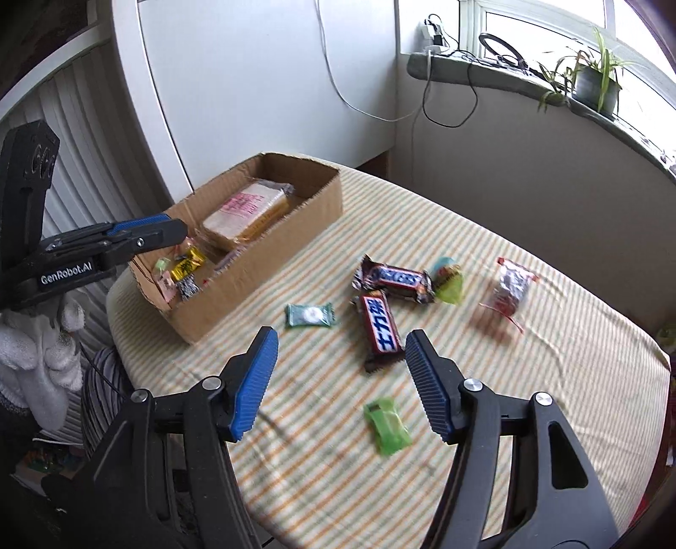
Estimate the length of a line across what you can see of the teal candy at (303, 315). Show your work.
Physical size ≈ 4.7 cm
Edge pixels: (285, 315), (334, 315)
Apparent size = 334 - 285 = 49 px
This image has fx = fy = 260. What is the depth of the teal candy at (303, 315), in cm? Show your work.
Distance = focal length × physical size / apparent size = 260 × 4.7 / 49 = 24.9 cm
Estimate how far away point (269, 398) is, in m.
0.196
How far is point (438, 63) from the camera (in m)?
0.486
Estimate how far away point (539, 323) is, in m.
0.217
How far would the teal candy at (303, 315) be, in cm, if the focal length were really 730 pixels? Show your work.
Distance = focal length × physical size / apparent size = 730 × 4.7 / 49 = 70.0 cm
